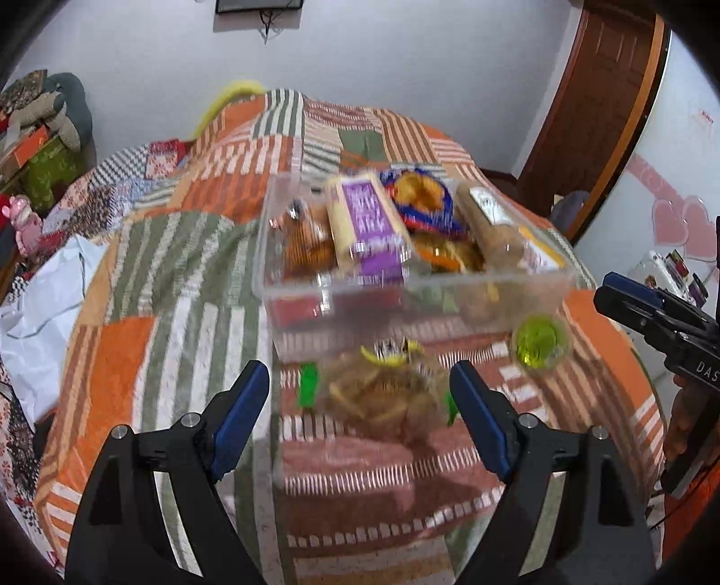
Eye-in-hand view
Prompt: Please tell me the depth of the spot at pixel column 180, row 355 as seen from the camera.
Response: The spot at pixel column 180, row 355 sits about 17.0 cm away.

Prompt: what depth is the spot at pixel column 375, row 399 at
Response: It's about 14.2 cm away.

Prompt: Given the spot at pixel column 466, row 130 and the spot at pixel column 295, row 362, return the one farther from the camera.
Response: The spot at pixel column 466, row 130 is the more distant one.

